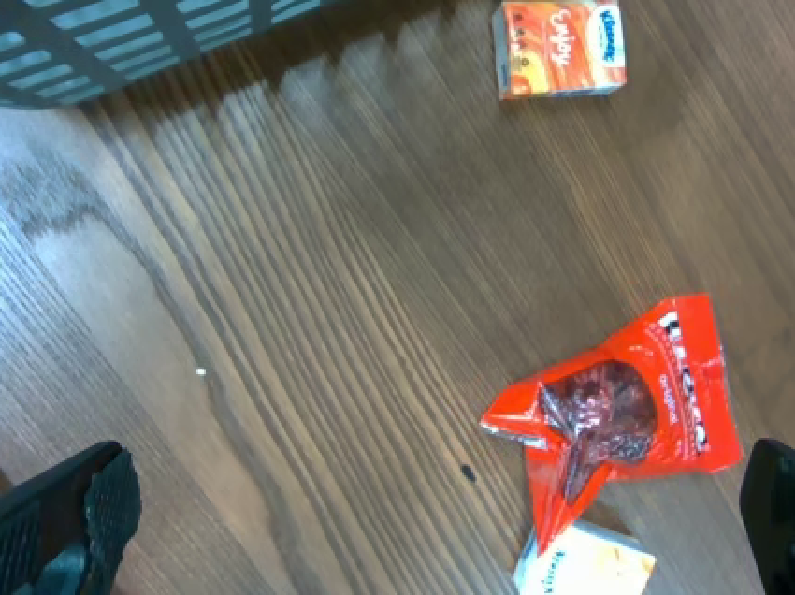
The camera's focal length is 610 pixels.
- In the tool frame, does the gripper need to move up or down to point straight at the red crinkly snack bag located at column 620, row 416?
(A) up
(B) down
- (B) down
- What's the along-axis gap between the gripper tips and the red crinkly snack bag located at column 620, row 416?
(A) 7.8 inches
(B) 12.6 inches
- (A) 7.8 inches
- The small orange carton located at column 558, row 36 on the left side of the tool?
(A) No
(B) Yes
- (A) No
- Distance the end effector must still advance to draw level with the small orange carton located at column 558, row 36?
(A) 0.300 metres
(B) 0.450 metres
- (A) 0.300 metres
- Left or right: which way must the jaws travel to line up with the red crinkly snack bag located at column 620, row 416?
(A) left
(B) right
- (B) right
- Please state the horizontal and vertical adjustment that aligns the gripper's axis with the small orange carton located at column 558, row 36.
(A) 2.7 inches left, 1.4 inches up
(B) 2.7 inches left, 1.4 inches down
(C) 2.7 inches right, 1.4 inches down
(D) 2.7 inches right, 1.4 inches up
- (D) 2.7 inches right, 1.4 inches up
